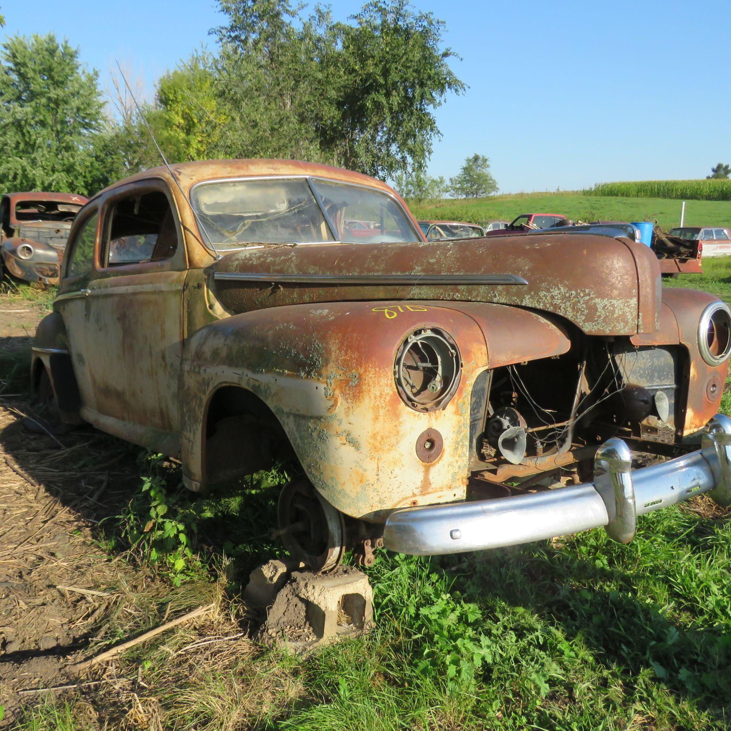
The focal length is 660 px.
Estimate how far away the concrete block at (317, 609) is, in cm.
229.1
